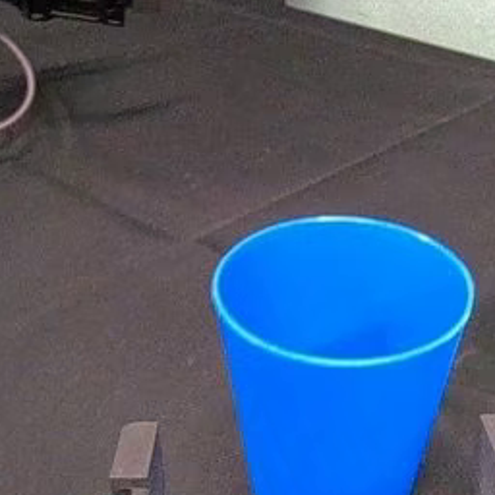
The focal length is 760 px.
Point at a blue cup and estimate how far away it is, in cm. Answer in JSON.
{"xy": [343, 312], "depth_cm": 22.8}
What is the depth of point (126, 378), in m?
0.28
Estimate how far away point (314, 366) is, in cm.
16.0
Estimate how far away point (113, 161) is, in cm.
43.2
